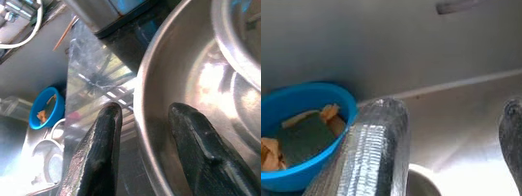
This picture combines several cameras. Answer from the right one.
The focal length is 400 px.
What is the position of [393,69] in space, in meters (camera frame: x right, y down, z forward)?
(0.004, -0.039, 0.523)

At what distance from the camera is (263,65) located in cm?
51.4

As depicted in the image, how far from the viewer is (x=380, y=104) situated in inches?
3.47

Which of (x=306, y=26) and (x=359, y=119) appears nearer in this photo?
(x=359, y=119)

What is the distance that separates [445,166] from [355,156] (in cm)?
37.5

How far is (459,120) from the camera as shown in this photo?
0.48m

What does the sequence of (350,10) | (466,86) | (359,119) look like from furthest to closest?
(466,86) → (350,10) → (359,119)

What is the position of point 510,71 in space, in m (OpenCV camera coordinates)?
(0.169, -0.037, 0.533)

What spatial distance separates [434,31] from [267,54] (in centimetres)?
21.6

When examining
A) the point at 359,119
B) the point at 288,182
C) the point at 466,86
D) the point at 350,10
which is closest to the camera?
the point at 359,119

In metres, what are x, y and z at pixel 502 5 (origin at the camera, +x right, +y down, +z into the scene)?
(0.143, -0.119, 0.479)

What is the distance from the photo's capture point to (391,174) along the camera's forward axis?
6.6cm

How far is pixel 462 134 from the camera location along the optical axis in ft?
1.52

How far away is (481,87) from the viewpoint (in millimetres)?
527

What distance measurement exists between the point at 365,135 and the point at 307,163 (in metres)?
0.35

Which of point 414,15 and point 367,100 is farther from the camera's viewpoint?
point 367,100

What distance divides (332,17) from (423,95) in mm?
161

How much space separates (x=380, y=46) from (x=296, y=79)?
0.12m

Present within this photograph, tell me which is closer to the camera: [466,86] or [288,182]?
[288,182]

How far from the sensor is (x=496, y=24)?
0.49 metres

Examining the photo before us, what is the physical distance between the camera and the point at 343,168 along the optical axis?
6.6 cm

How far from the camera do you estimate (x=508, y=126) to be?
96 millimetres

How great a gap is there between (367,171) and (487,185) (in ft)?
1.18
